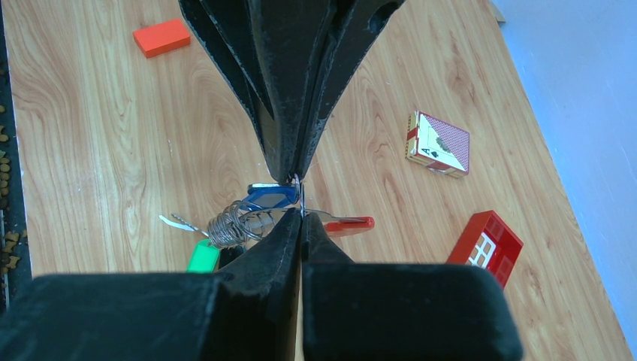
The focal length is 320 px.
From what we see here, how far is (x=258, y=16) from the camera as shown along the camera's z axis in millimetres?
67

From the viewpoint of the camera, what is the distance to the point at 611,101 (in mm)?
473

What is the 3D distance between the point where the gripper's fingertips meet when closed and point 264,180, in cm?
20.3

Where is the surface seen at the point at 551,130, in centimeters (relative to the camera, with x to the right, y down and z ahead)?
(40.6, -8.3, 54.8)

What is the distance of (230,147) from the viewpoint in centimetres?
34.1

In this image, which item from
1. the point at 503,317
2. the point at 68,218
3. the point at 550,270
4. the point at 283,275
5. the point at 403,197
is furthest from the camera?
the point at 550,270

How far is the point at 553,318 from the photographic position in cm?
45.2

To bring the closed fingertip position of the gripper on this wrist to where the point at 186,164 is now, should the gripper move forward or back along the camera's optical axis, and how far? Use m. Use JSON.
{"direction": "forward", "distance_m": 0.171}

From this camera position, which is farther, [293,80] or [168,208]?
[168,208]

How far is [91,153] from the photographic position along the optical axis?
29.1 cm

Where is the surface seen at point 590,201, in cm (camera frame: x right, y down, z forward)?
(44.3, 3.6, 51.2)

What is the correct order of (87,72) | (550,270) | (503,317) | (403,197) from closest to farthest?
(503,317), (87,72), (403,197), (550,270)

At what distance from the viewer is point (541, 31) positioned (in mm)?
542

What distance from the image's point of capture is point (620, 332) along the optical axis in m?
0.496

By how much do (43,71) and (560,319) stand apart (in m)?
0.690

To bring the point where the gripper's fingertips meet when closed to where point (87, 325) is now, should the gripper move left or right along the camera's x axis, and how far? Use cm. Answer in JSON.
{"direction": "left", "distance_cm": 1.6}

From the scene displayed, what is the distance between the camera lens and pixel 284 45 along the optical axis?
0.251 feet

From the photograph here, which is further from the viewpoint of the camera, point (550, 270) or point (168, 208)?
point (550, 270)

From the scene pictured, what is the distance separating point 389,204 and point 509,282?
0.211m

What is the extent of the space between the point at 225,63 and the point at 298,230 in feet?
0.224

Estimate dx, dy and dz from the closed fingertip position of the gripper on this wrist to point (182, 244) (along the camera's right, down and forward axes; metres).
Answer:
(-0.118, 0.043, 0.151)

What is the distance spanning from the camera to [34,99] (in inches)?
11.23

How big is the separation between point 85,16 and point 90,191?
18.0cm

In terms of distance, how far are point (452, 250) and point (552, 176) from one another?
0.874 feet

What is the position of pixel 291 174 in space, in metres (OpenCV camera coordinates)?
(-0.009, -0.002, 0.131)

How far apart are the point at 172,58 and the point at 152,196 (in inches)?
5.96

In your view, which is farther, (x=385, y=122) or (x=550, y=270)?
(x=550, y=270)
